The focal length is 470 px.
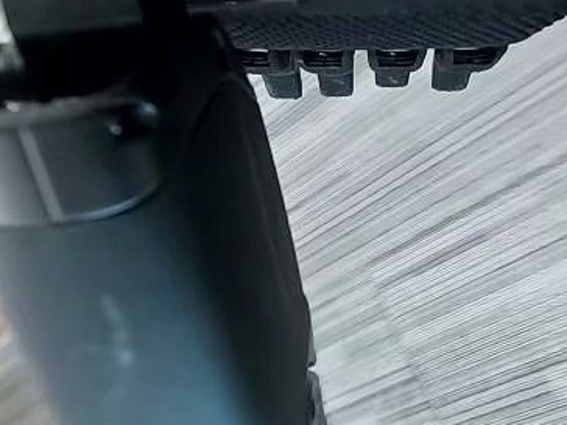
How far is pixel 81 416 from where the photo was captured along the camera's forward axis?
6.7 cm

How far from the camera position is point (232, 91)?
6.4 centimetres

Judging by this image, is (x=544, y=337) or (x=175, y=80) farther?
(x=544, y=337)

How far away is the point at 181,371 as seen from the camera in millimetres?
63

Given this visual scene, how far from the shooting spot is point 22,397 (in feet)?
3.664

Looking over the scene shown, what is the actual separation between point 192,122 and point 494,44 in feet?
0.175

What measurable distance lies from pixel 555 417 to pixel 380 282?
270mm

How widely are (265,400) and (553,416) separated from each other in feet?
1.967

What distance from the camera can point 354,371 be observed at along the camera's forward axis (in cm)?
67.5

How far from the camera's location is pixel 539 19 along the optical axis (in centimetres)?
6.3

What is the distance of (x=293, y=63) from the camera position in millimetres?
104

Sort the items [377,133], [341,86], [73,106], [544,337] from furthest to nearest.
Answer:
[377,133] > [544,337] > [341,86] > [73,106]

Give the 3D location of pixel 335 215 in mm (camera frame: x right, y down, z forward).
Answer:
(76, 4, 688)

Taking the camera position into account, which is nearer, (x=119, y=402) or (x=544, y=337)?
(x=119, y=402)

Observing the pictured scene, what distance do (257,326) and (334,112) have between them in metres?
0.645

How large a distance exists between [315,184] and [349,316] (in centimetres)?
20.0

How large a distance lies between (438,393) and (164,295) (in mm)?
632

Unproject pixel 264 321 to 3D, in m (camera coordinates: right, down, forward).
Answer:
(-0.002, 0.015, 0.067)

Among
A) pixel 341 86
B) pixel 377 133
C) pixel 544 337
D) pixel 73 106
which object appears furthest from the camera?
pixel 377 133

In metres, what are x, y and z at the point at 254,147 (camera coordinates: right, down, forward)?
(-0.004, -0.009, 0.068)

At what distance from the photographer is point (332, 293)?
0.694 m

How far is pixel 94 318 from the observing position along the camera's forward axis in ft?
0.194
